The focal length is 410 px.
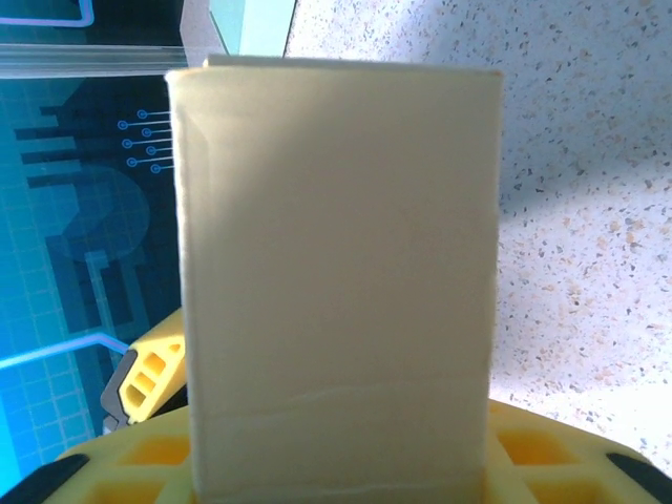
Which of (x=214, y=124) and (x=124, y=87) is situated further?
(x=124, y=87)

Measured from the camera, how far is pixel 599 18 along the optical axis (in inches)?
6.06

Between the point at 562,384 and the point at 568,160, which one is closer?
the point at 568,160

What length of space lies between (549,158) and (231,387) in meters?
0.180

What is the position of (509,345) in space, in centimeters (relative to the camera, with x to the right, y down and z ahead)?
(9.6, 5.0, 22.8)

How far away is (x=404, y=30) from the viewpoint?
0.246 metres

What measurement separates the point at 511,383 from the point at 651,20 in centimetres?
17.9

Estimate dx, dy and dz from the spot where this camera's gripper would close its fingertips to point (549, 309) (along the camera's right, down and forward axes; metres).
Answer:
(0.103, -0.009, 0.107)

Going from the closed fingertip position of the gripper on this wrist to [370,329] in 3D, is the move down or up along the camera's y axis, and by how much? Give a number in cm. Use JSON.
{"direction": "up", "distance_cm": 2.5}

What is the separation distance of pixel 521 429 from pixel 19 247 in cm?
84.3

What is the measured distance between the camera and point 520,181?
200 millimetres

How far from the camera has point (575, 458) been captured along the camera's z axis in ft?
0.200

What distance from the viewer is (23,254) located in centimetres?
69.1

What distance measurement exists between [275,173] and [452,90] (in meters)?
0.025

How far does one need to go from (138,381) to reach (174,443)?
14.6cm

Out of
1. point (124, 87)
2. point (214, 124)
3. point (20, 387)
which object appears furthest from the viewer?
point (124, 87)

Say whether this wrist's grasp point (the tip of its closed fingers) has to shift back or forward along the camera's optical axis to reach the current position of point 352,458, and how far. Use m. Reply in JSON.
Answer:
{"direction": "back", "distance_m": 0.035}

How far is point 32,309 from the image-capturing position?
0.687m

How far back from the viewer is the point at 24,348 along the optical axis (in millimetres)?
676

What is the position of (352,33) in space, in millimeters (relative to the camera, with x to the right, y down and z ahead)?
(11, -160, 292)

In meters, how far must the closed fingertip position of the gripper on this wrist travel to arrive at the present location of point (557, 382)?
0.160

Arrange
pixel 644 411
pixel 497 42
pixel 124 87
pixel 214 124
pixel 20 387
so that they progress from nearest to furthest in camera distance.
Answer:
pixel 214 124, pixel 644 411, pixel 497 42, pixel 20 387, pixel 124 87

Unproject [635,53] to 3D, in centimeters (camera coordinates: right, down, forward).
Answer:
(10.7, -7.3, 14.6)

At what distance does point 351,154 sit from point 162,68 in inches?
35.47

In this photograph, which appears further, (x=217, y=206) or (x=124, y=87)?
(x=124, y=87)

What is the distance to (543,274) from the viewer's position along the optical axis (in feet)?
0.656

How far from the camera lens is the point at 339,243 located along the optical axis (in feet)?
0.181
